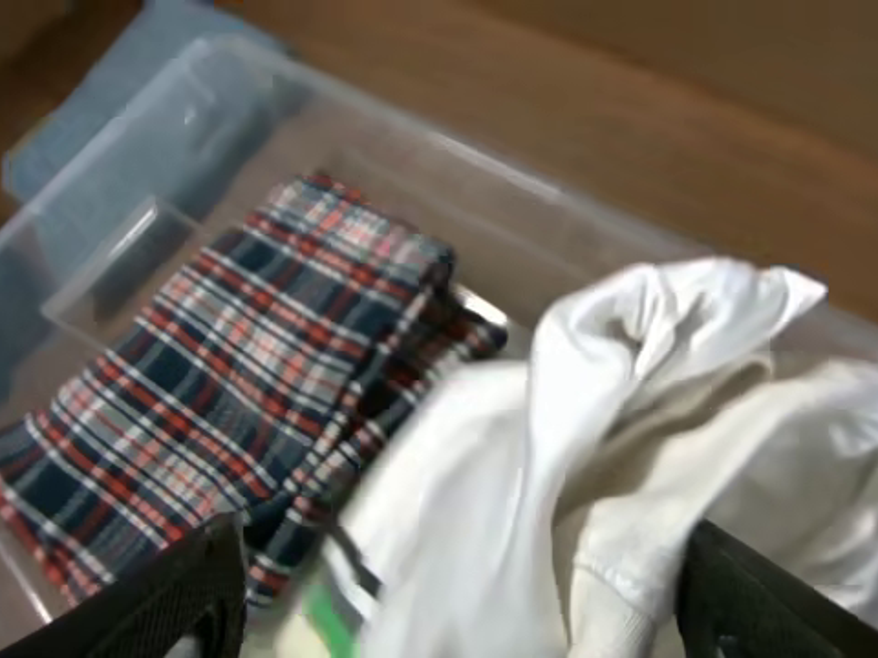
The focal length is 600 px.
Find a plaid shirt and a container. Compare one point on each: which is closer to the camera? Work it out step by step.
Plaid shirt: pixel (235, 412), depth ≈ 28.2 cm
Container: pixel (240, 121), depth ≈ 34.5 cm
Depths: 28.2 < 34.5
Answer: plaid shirt
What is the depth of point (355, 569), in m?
0.257
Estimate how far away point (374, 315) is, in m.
0.282
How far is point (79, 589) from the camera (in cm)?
24.9
